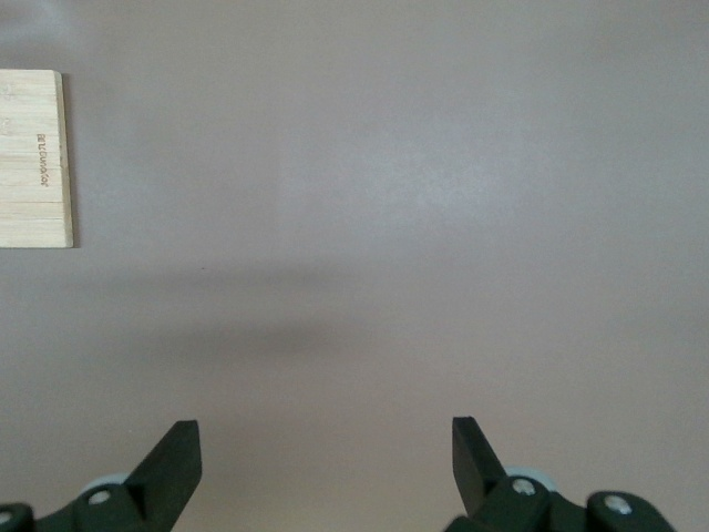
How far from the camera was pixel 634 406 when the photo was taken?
0.63 meters

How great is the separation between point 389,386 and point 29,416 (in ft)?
1.78

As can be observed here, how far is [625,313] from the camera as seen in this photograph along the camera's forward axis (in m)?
0.62

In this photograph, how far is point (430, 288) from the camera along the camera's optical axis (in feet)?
2.02

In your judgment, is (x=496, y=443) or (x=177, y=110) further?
(x=496, y=443)

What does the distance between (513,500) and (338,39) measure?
60.3cm

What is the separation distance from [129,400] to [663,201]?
826 millimetres

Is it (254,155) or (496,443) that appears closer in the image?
(254,155)

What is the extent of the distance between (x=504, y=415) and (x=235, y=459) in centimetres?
41.0

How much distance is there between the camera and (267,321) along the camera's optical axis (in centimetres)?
62.1

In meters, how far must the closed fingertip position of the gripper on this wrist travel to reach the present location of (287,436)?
0.52

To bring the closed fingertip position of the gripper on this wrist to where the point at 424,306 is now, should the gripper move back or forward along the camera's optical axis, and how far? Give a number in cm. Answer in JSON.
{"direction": "forward", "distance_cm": 45.4}

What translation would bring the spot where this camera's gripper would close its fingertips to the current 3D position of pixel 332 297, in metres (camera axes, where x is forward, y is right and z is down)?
(0.453, -0.024, -0.017)

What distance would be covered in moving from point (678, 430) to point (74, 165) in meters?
0.96

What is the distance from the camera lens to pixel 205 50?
0.58 meters

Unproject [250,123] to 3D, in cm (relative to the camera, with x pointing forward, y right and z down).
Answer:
(59.0, -14.7, -19.9)

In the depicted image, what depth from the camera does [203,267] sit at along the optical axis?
0.61 m

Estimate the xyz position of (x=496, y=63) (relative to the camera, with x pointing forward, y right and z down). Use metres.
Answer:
(0.579, 0.190, -0.278)

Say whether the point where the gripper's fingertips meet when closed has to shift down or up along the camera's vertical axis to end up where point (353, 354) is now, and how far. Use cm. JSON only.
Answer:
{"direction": "down", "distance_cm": 6.6}

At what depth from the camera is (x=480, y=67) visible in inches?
22.83

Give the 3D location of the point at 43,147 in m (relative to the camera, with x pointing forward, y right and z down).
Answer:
(0.581, -0.429, -0.164)

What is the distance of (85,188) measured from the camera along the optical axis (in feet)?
1.97

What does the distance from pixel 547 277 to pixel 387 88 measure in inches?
13.76

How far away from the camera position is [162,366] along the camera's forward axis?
0.63 metres
